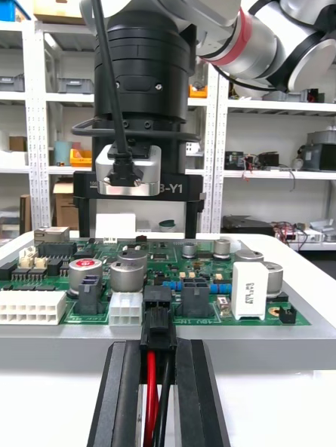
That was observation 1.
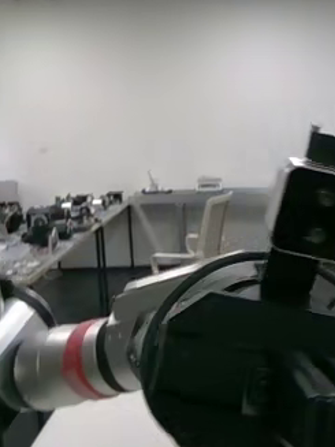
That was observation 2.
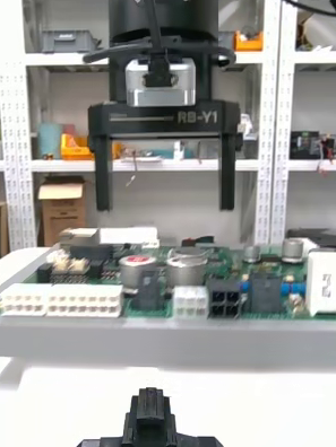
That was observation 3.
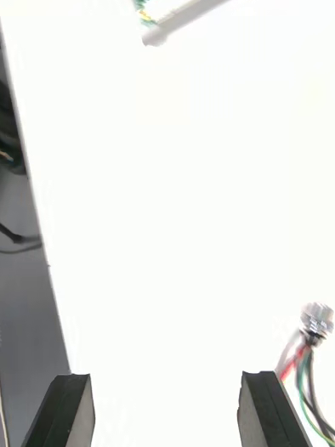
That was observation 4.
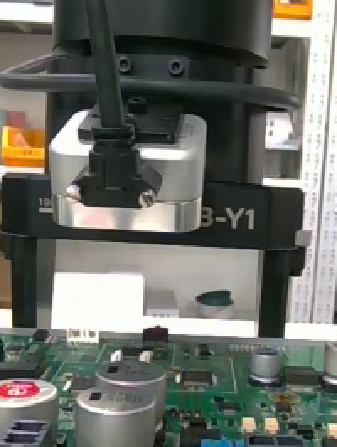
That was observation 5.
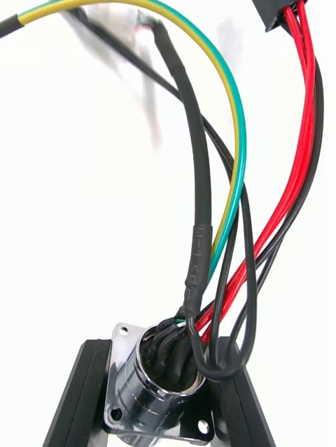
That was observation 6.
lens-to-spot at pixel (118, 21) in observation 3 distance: 34 cm
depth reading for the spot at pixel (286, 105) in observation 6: 15 cm
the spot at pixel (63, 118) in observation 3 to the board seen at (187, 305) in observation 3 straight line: 286 cm
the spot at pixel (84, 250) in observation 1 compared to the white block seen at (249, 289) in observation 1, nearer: the white block seen at (249, 289) in observation 1
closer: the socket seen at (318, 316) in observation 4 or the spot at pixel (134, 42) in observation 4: the socket seen at (318, 316) in observation 4
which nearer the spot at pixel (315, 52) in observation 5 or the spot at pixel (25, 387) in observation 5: the spot at pixel (25, 387) in observation 5
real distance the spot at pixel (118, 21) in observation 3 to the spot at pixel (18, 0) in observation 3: 237 cm
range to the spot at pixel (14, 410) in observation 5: 15 cm
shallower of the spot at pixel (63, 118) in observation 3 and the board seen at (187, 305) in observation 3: the board seen at (187, 305) in observation 3
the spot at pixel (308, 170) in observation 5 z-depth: 244 cm
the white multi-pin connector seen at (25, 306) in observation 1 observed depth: 14 cm
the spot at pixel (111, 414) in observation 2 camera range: 108 cm
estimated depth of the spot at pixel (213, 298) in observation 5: 283 cm
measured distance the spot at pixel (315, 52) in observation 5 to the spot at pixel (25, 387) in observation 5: 241 cm
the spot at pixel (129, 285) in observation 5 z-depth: 258 cm
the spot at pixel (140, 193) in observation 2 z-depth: 491 cm
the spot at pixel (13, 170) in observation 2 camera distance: 516 cm
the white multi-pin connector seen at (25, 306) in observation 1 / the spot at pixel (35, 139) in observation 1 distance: 248 cm
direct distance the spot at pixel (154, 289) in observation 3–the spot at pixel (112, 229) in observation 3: 248 cm
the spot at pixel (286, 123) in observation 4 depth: 42 cm
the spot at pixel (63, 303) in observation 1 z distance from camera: 15 cm
